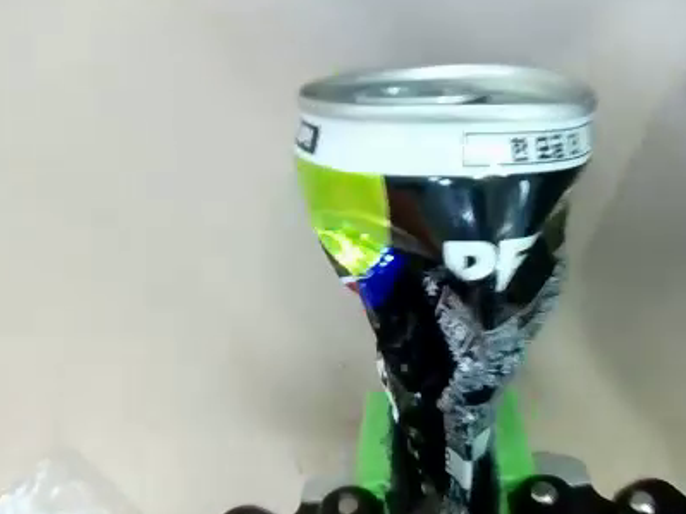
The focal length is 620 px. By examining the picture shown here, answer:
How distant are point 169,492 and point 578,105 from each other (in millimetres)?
207

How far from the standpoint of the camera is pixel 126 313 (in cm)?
19.8

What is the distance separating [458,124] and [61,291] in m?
0.164

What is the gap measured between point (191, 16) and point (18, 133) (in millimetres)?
73

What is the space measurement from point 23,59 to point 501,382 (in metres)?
0.166

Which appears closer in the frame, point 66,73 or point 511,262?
point 511,262

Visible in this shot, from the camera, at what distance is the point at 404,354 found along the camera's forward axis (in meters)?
0.104

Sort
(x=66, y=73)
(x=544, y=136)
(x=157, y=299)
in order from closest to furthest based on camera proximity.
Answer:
1. (x=544, y=136)
2. (x=66, y=73)
3. (x=157, y=299)

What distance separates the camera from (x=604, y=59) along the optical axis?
14.2 centimetres

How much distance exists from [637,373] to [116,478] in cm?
19.8

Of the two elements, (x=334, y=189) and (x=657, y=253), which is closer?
(x=334, y=189)

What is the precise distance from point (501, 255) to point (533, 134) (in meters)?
0.019

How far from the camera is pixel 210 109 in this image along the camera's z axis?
16.7cm

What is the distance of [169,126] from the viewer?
171mm

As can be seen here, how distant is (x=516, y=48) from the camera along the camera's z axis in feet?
0.479

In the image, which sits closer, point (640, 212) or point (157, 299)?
point (640, 212)

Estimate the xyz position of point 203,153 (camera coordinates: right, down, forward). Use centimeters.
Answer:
(-3.9, -2.9, 17.2)

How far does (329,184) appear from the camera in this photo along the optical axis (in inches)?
3.85

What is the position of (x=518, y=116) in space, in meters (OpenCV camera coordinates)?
(0.025, -0.020, 0.086)

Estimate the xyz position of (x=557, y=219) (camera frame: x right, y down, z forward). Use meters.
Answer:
(0.034, -0.006, 0.096)

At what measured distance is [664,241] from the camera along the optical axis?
0.156 m

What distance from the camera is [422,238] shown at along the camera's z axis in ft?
0.308

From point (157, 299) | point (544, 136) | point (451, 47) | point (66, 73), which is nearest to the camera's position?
point (544, 136)
